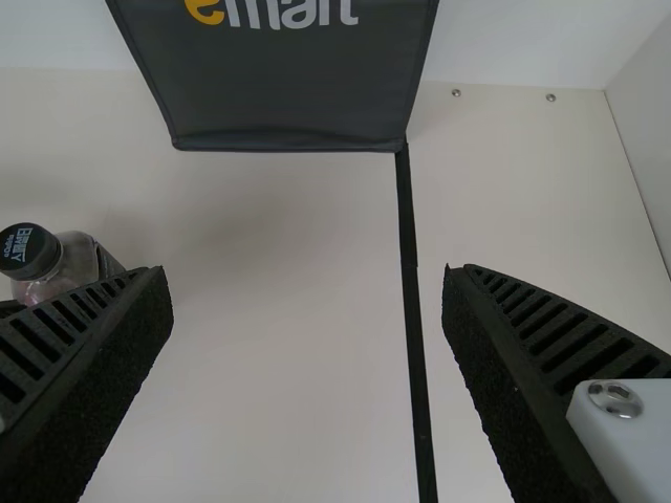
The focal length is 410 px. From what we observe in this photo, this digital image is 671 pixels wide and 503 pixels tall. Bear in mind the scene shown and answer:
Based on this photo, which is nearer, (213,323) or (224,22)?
(224,22)

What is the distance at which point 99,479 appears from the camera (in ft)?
1.21

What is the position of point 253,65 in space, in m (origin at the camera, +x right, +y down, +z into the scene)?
(-0.082, -0.183, 0.404)

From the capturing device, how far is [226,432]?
1.284 feet

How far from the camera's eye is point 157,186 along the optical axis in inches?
19.78

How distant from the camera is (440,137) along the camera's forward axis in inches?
21.86

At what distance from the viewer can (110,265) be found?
35.9 centimetres

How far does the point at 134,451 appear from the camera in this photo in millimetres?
381

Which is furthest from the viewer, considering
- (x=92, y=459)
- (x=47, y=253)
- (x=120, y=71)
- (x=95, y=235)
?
(x=120, y=71)

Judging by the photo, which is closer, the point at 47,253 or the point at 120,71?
the point at 47,253

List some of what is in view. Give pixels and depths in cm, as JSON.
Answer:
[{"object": "bottle", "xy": [68, 267], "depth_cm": 31.2}]

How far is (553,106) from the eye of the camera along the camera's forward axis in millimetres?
591

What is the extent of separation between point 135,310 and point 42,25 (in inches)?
24.10

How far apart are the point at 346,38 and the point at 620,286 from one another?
1.356 feet

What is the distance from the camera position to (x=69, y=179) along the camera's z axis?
501mm

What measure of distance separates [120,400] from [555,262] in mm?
503

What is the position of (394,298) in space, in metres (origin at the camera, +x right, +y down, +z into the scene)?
(0.065, 0.052, 0.457)

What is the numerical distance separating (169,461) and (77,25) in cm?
53.0
